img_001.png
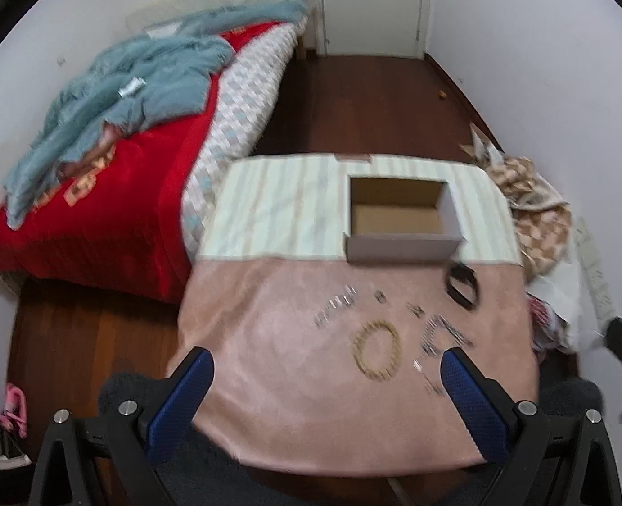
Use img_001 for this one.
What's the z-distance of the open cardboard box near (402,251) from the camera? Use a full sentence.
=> Looking through the camera, the open cardboard box near (402,251) is about 39.5cm away.
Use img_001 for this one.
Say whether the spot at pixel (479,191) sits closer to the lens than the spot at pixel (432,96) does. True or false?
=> True.
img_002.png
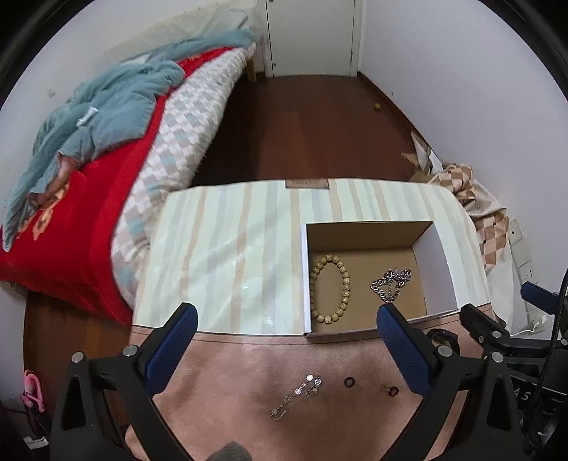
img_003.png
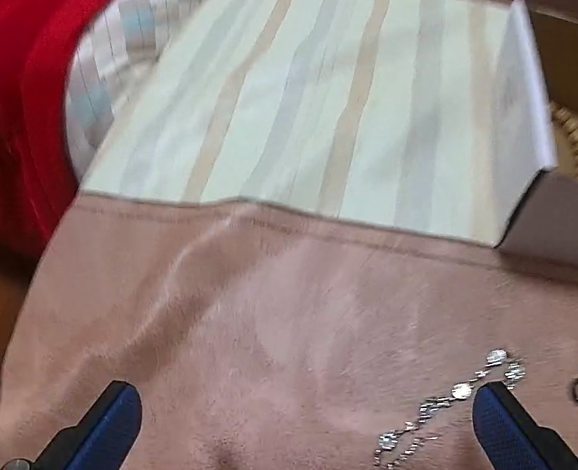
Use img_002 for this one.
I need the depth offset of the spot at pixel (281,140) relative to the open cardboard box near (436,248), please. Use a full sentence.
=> Along the optical axis, the spot at pixel (281,140) is offset behind the open cardboard box near (436,248) by 90.1cm.
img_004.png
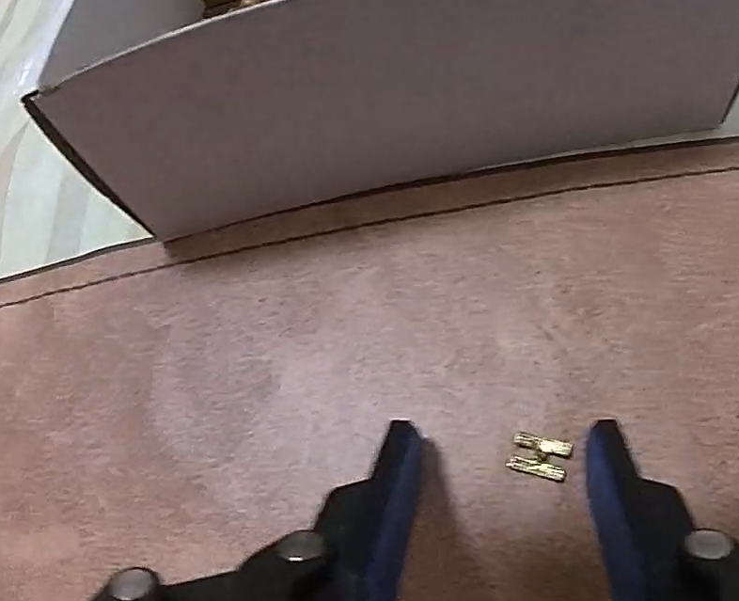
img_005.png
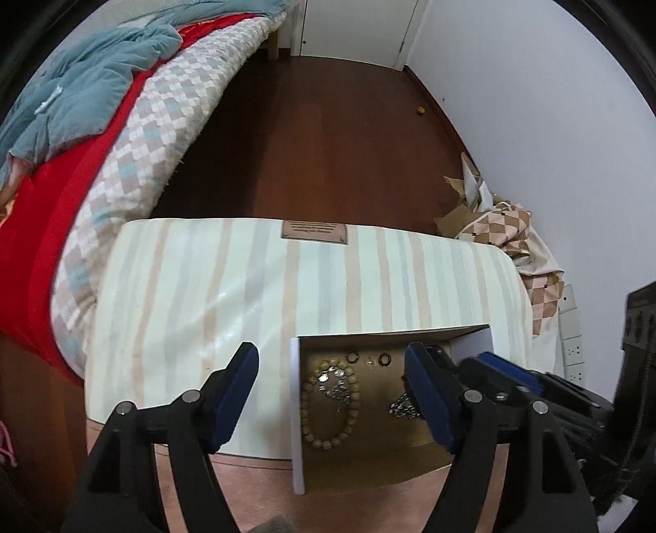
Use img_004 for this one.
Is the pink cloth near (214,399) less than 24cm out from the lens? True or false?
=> True.
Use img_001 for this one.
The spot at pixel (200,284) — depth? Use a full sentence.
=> Seen from the camera, the spot at pixel (200,284) lies at a depth of 43.0cm.
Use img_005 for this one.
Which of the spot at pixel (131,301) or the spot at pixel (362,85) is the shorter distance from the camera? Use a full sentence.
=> Between the spot at pixel (131,301) and the spot at pixel (362,85), the one closer to the camera is the spot at pixel (131,301).
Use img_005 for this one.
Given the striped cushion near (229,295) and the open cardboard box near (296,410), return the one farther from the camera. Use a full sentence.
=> Measured from the camera, the farther of the striped cushion near (229,295) and the open cardboard box near (296,410) is the striped cushion.
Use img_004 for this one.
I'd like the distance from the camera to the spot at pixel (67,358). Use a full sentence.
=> Relative to the camera, the spot at pixel (67,358) sits at a depth of 16.3cm.
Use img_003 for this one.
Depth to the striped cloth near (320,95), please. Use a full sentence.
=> The striped cloth near (320,95) lies at roughly 24.1cm from the camera.
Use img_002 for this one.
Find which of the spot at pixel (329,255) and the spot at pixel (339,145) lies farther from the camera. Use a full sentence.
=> Between the spot at pixel (329,255) and the spot at pixel (339,145), the more distant from the lens is the spot at pixel (339,145).
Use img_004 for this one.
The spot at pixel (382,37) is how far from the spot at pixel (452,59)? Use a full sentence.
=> Taking depth into account, the spot at pixel (452,59) and the spot at pixel (382,37) are 1.8cm apart.
